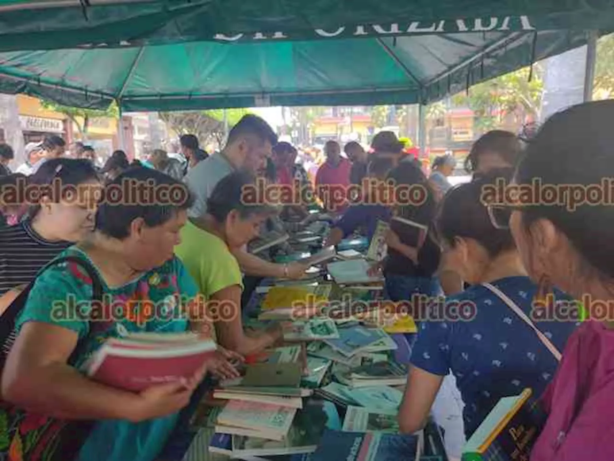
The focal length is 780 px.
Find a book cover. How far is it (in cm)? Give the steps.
Location: (147, 364)
Endpoints: (87, 371), (214, 353)
Apparent size = sqrt((214 - 87)^2 + (371 - 353)^2) = 128 px
Actual size: about 22.1 cm
Depth = focal length * actual size / apparent size = 780 * 22.1 / 128 = 134.7 cm
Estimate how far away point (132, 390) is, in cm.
137.6
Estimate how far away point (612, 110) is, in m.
1.10
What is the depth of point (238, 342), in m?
1.98
